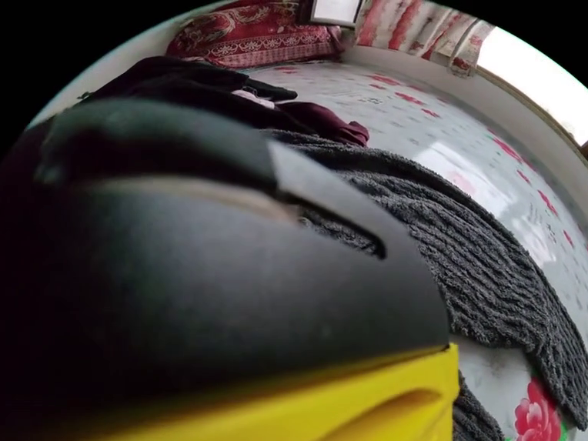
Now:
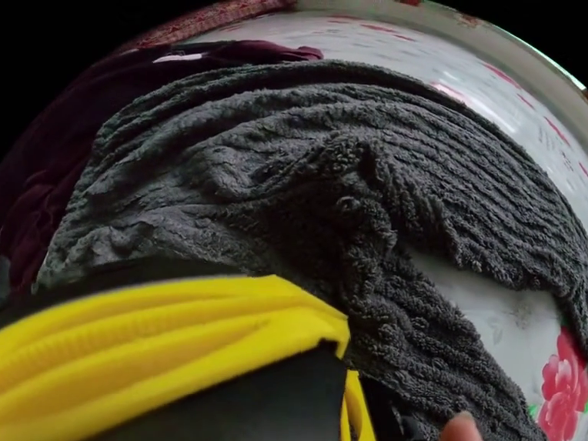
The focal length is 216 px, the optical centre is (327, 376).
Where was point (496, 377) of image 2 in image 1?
[477, 409]
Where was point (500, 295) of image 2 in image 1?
[480, 352]
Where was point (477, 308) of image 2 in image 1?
[463, 360]
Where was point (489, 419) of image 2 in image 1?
[473, 440]
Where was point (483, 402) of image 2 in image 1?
[468, 425]
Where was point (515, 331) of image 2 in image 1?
[491, 378]
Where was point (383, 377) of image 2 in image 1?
hidden
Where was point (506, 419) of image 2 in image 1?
out of view
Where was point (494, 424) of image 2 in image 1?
out of view
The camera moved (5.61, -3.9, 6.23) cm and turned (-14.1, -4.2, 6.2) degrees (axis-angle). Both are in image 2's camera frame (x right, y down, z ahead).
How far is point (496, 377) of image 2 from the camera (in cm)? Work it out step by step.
Same point in image 1: (477, 409)
Lens distortion: too large to triangulate
Estimated depth ≈ 16.9 cm
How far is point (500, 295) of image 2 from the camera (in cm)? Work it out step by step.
Same point in image 1: (480, 352)
Lens distortion: too large to triangulate
Estimated depth ≈ 18.5 cm
